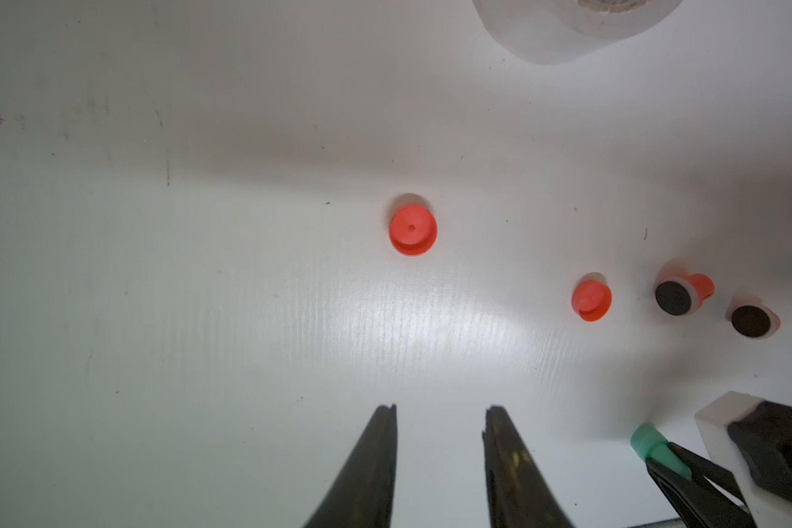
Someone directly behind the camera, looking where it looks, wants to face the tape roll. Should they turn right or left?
right
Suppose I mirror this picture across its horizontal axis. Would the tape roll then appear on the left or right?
right
